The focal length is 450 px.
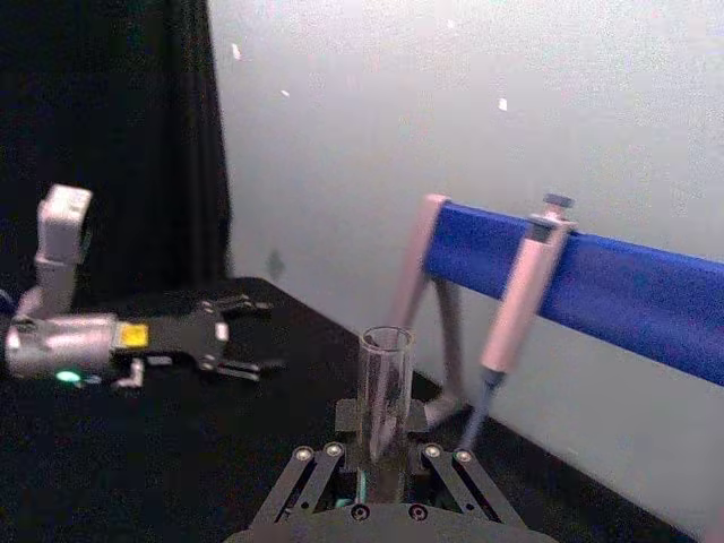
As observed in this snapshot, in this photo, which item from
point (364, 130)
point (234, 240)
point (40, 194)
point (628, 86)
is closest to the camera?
point (628, 86)

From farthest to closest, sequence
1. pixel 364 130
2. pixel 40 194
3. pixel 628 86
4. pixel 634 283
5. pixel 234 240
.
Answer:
1. pixel 234 240
2. pixel 40 194
3. pixel 364 130
4. pixel 628 86
5. pixel 634 283

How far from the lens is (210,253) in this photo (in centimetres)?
103.8

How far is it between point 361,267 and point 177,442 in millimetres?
361

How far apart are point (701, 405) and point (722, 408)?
0.53 inches

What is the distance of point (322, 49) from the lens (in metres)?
0.675

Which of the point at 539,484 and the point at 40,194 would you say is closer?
the point at 539,484

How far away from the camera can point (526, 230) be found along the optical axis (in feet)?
1.167

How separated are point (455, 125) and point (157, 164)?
2.272 ft

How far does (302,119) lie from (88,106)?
43.0cm

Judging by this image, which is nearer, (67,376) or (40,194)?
(67,376)

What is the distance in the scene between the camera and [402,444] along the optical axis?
0.461 ft

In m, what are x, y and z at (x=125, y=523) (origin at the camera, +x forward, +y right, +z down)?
(0.373, -0.198, 0.213)

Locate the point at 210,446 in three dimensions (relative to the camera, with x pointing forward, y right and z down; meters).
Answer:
(0.468, -0.157, 0.185)

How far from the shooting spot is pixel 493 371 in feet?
1.108

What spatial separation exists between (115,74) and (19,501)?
768 millimetres

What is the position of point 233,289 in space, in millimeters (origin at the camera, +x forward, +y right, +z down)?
(894, -252, 35)

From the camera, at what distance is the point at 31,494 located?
1.294 feet

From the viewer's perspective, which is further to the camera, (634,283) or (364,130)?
(364,130)

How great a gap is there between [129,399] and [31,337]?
196 millimetres

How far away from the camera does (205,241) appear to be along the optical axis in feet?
3.357

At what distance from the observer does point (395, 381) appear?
134 millimetres

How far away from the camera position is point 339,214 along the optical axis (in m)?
0.722
